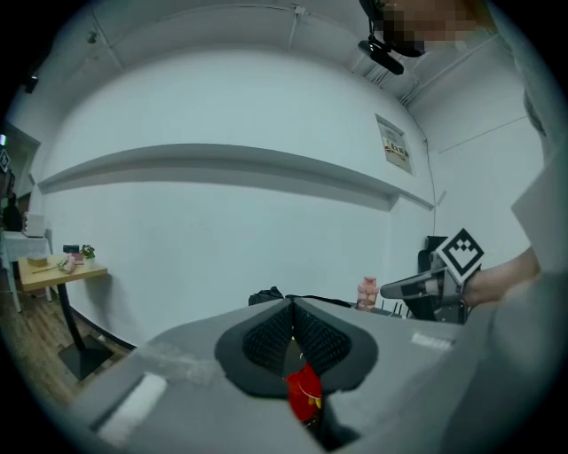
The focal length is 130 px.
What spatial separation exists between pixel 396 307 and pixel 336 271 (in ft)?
2.049

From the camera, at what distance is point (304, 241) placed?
31.38 inches

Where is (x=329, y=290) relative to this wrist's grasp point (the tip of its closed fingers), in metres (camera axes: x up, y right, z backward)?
(-0.339, 0.274, -0.705)

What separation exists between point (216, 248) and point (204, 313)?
1.331 feet

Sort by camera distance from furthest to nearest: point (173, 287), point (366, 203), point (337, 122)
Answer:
point (366, 203) → point (337, 122) → point (173, 287)

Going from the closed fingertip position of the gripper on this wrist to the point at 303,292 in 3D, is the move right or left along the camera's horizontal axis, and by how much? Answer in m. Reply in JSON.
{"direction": "right", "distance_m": 0.092}

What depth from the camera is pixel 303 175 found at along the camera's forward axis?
821 mm

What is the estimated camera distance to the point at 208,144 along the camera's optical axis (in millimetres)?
552

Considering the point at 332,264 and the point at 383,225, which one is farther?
the point at 383,225

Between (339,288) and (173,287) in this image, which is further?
(339,288)

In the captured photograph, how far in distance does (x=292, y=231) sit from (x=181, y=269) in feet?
2.255

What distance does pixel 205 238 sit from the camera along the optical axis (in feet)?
2.229

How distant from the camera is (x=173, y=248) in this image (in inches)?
24.92

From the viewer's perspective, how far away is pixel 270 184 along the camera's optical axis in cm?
77.2

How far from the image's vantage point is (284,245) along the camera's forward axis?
0.770m

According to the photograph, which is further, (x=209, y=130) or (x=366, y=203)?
(x=366, y=203)

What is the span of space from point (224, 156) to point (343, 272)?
104.3cm

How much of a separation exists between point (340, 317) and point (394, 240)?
1.194 metres

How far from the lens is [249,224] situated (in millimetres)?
736

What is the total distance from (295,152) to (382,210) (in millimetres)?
832

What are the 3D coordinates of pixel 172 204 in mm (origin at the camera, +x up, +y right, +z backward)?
(157, -674, -643)

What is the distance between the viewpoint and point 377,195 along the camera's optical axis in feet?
3.114

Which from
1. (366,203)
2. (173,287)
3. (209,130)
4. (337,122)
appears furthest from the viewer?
(366,203)

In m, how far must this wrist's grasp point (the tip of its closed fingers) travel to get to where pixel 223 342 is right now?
0.073

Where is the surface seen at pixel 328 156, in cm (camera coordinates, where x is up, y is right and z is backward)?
(42.4, 23.9, -68.6)

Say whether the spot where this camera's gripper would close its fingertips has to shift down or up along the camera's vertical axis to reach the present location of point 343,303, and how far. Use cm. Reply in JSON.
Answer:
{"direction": "down", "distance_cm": 29.9}

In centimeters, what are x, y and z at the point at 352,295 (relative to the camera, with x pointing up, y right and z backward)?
(-46.7, 47.4, -85.1)
